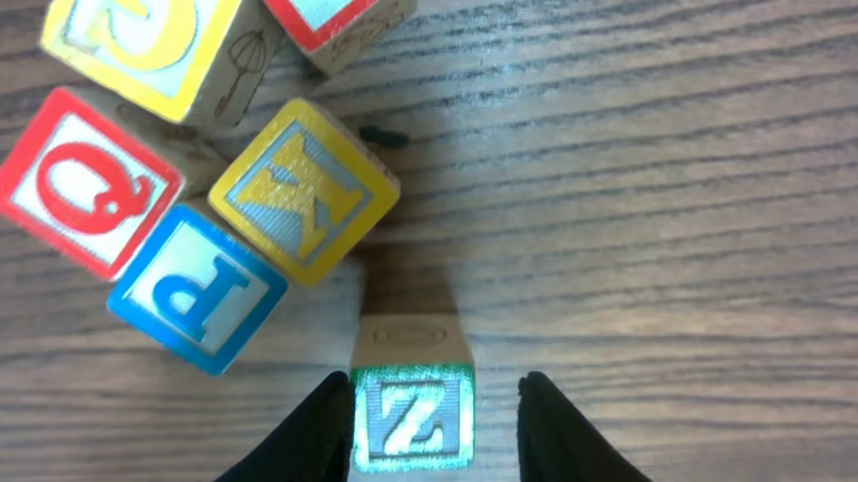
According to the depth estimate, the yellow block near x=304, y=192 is 94 mm from the camera.
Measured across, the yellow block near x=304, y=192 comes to 30 mm.
